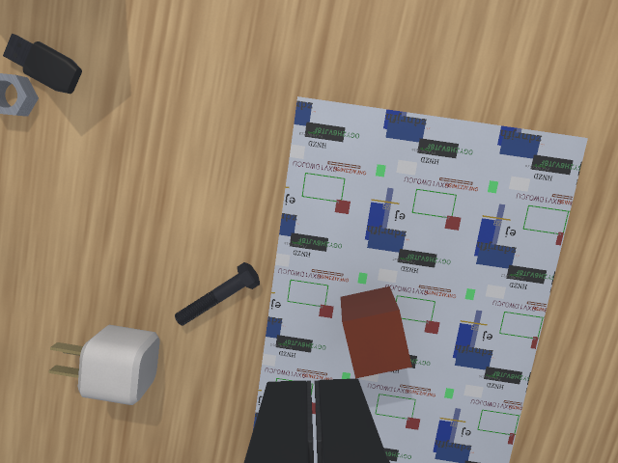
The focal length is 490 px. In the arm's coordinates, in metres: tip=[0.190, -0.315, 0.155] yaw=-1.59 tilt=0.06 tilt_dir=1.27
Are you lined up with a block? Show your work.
Block: at (375, 332)
Spot straight below the gripper: (322, 275)
Gap right in the picture ≈ 0.022 m
Gap up in the picture ≈ -0.017 m
Picture right, in the arm's axes = (cos(yaw), sin(yaw)) = (cos(-1.59), sin(-1.59)) = (-0.019, -1.000)
Picture up, in the arm's axes = (-sin(yaw), cos(yaw)) = (1.000, -0.019)
Move = gap right * picture right + gap up * picture up = 0.022 * (-0.019, -1.000) + (-0.017) * (1.000, -0.019) = (-0.017, -0.022) m
Goal = tip + move = (0.190, -0.315) + (-0.017, -0.022) = (0.173, -0.337) m
Length of the move = sqrt((-0.017)^2 + (-0.022)^2) = 0.028 m
Lined up (within 0.02 m)? 0.028 >= 0.02, so no
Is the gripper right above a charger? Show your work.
Charger: at (113, 364)
Spot straight below the gripper: (322, 275)
Gap right in the picture ≈ -0.102 m
Gap up in the picture ≈ -0.037 m
Picture right, in the arm's axes = (cos(yaw), sin(yaw)) = (cos(-1.59), sin(-1.59)) = (-0.019, -1.000)
Picture up, in the arm's axes = (-sin(yaw), cos(yaw)) = (1.000, -0.019)
Move = gap right * picture right + gap up * picture up = -0.102 * (-0.019, -1.000) + (-0.037) * (1.000, -0.019) = (-0.035, 0.103) m
Goal = tip + move = (0.190, -0.315) + (-0.035, 0.103) = (0.155, -0.212) m
Length of the move = sqrt((-0.035)^2 + 0.103^2) = 0.109 m
Lined up (within 0.02 m)? 0.109 >= 0.02, so no
